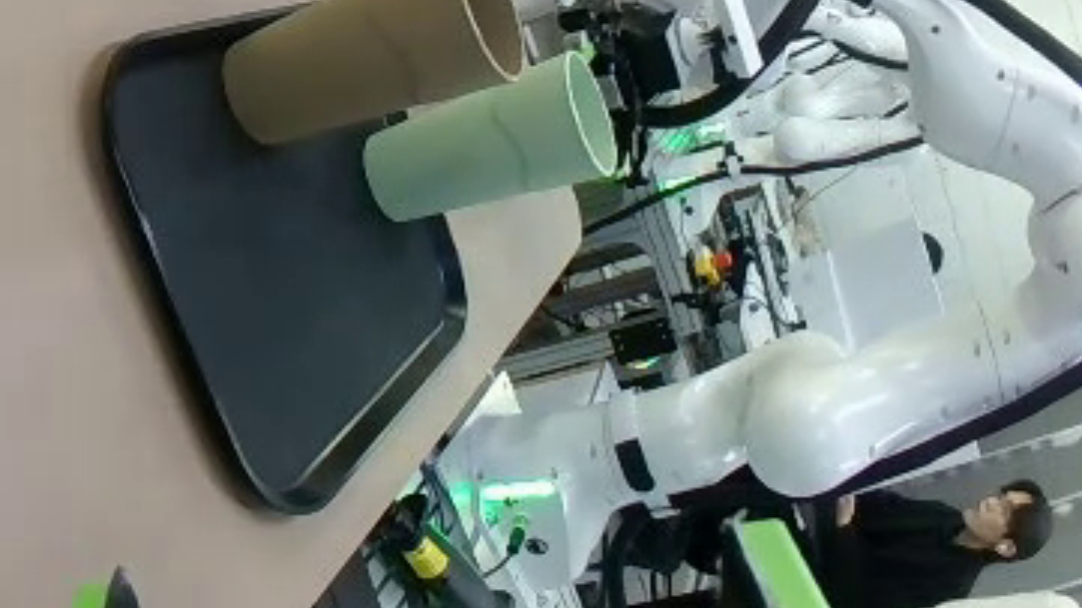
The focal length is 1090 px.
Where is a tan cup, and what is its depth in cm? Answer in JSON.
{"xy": [418, 34], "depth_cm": 55.2}
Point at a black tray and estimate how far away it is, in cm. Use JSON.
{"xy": [319, 309], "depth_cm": 64.2}
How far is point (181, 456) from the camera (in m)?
0.487
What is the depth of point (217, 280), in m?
0.555
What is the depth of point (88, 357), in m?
0.451
